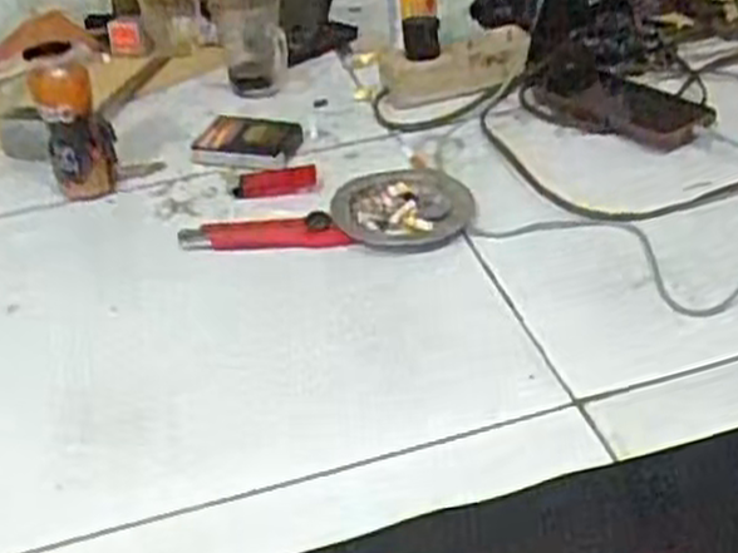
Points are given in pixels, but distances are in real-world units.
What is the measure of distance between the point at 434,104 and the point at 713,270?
33.4 centimetres

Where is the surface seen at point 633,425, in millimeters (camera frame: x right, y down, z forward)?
(168, 95, 613)

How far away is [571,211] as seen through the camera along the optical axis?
79.0 centimetres

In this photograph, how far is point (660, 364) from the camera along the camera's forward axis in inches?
25.88

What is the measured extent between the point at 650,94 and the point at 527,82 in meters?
0.117

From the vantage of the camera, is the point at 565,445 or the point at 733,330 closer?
the point at 565,445

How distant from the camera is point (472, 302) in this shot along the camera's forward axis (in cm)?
73.1

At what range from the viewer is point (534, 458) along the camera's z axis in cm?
59.2

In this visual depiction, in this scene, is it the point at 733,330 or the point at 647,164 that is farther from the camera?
the point at 647,164

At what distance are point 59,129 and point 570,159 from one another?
44.4 centimetres

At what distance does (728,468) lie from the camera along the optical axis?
587mm

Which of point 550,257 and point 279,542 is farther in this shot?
point 550,257

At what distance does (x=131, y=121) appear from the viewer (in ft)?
3.169

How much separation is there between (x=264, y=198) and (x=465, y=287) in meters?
0.208

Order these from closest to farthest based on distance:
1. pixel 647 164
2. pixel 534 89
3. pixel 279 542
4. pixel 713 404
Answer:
pixel 279 542 → pixel 713 404 → pixel 647 164 → pixel 534 89

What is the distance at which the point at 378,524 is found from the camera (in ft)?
1.867

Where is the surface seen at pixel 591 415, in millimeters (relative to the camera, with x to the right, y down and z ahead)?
(144, 90, 623)

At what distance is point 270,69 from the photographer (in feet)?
3.286

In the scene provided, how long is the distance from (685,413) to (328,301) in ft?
0.884

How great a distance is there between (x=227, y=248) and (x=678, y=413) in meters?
0.373

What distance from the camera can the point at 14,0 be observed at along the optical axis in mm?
1179

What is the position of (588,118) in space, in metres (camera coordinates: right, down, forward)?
(0.207, -0.149, 0.932)

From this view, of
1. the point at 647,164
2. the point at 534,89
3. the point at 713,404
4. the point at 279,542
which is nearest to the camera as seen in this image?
the point at 279,542
